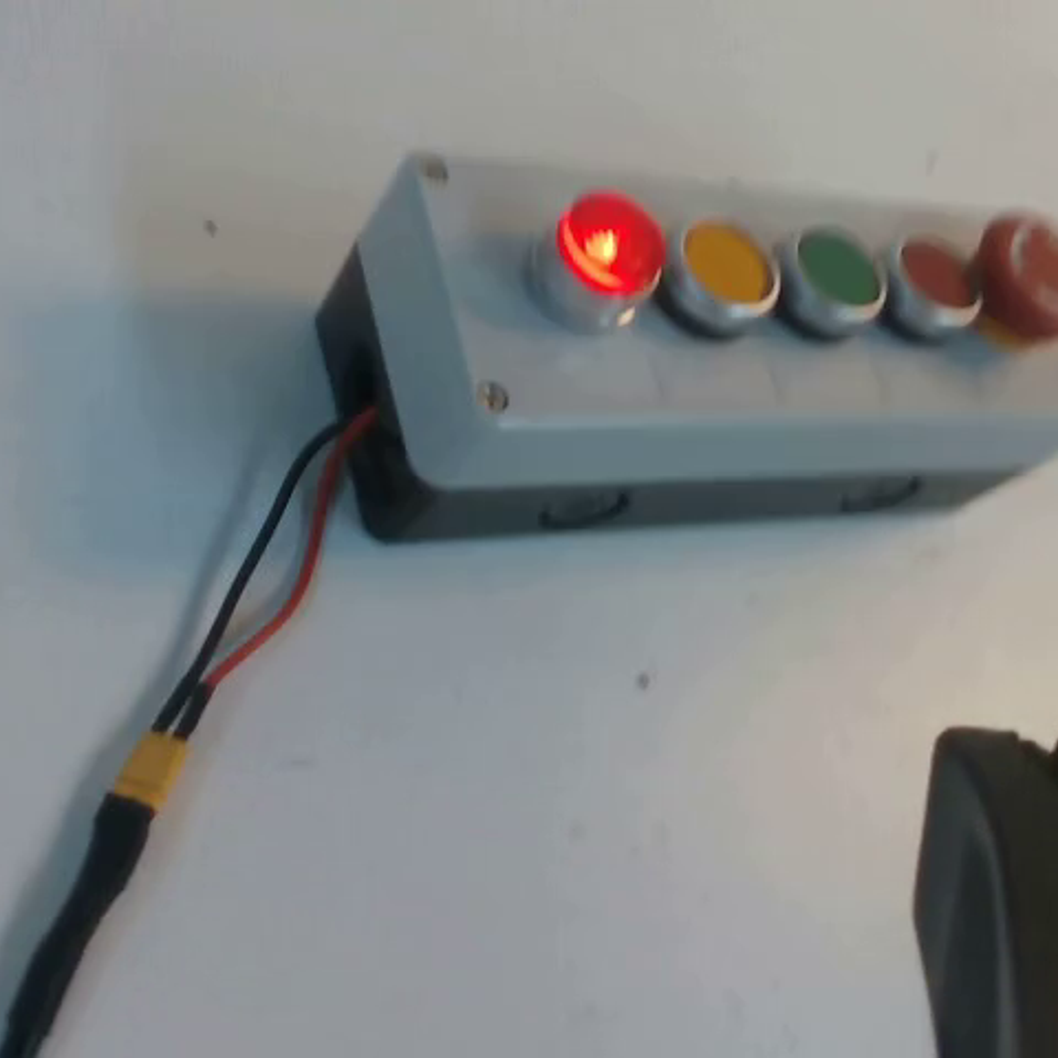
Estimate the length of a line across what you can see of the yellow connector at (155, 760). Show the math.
True size ~ 1.5 cm
Edge pixels: (136, 801), (168, 734)
Size in the image = sqrt((168 - 136)**2 + (801 - 734)**2) = 74 px
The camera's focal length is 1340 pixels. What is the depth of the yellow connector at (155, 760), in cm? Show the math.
Distance from the camera = focal length * true size / size in the image = 1340 * 1.5 / 74 = 27.2 cm
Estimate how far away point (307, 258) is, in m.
0.381
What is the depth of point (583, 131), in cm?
45.7
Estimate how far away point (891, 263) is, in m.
0.331
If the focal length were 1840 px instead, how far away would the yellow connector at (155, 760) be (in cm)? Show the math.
Distance from the camera = focal length * true size / size in the image = 1840 * 1.5 / 74 = 37.3 cm
